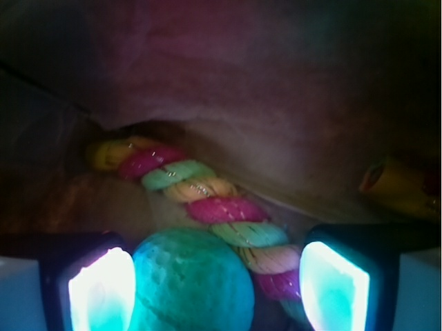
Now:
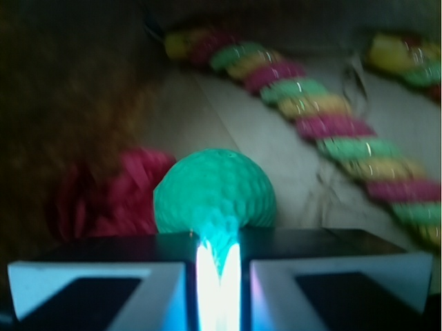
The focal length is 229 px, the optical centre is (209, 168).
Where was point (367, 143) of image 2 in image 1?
moved
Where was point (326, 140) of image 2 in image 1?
moved
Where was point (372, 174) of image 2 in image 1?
moved
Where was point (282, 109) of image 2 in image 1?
moved
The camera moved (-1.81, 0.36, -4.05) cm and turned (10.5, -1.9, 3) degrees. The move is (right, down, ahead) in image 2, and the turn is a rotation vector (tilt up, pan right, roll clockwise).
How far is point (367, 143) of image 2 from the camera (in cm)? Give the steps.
In image 1: it moved, so can't triangulate
Depth by eye ~ 7.1 cm
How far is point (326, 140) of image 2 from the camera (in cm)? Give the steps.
In image 1: it moved, so can't triangulate
Depth by eye ~ 7.8 cm
